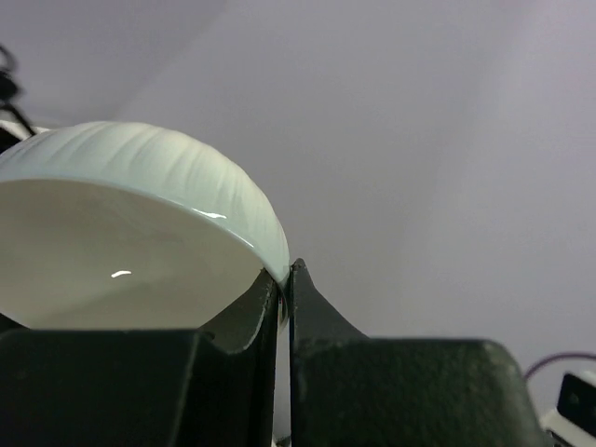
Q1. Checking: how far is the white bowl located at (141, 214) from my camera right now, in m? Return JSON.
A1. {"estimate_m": 0.162}

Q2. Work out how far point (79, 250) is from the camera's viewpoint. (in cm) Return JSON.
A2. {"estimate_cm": 16.2}

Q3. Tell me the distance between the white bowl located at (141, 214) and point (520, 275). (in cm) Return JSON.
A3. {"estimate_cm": 58.2}

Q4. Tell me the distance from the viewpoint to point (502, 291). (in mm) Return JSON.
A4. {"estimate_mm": 574}

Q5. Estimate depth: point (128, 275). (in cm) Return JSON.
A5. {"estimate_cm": 17.5}

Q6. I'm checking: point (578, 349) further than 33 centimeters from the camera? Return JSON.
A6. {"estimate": true}

